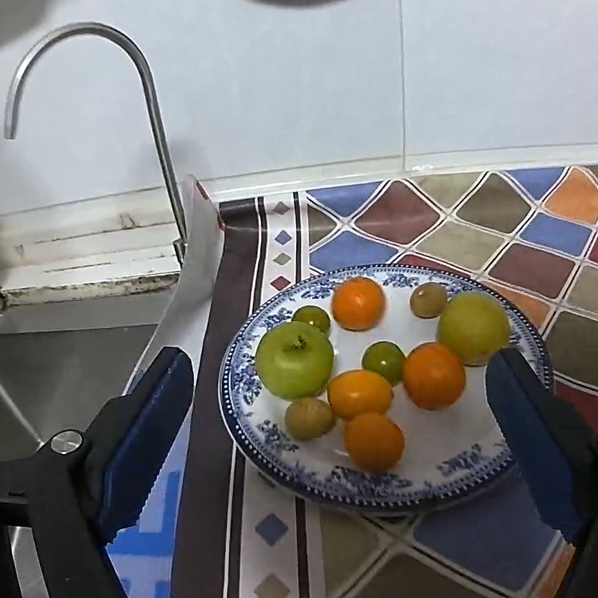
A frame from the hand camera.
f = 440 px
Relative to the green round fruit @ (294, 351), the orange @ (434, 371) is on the right in the image.
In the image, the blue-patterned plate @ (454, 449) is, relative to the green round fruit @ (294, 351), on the right.
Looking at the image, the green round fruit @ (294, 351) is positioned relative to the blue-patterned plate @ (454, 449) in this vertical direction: up.
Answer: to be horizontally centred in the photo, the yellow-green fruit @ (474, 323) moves left.
